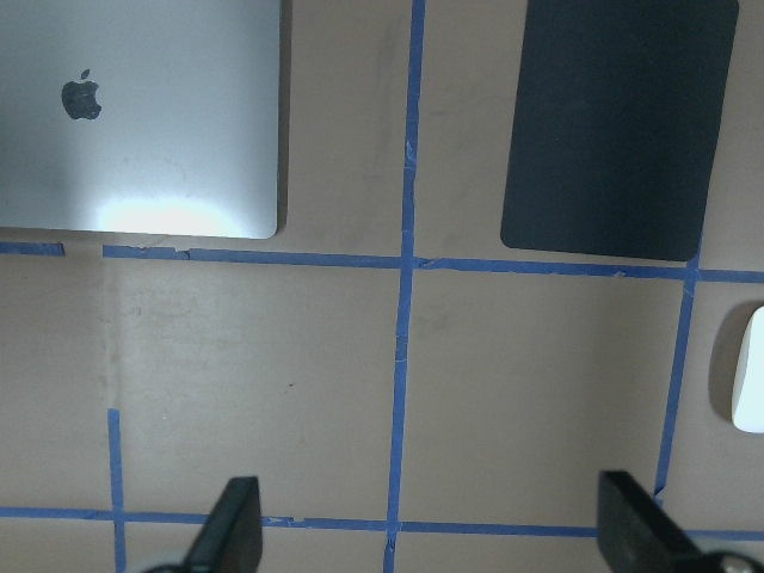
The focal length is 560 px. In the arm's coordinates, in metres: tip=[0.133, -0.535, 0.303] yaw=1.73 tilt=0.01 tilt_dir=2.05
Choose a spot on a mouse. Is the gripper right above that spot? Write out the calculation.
Mouse: at (744, 414)
Going straight down, the gripper lands at: (397, 315)
Gap right in the image ≈ 0.295 m
Gap up in the image ≈ -0.092 m
Image right, in the arm's axes = (cos(yaw), sin(yaw)) = (cos(1.73), sin(1.73)) = (-0.159, 0.987)
Image up, in the arm's axes = (-sin(yaw), cos(yaw)) = (-0.987, -0.159)
Move = gap right × image right + gap up × image up = 0.295 × (-0.159, 0.987) + (-0.092) × (-0.987, -0.159) = (0.044, 0.306) m
Target = tip + move = (0.133, -0.535) + (0.044, 0.306) = (0.177, -0.229) m
Length of the move = √(0.044² + 0.306²) = 0.309 m
Lined up (within 0.02 m)? 0.309 ≥ 0.02, so no
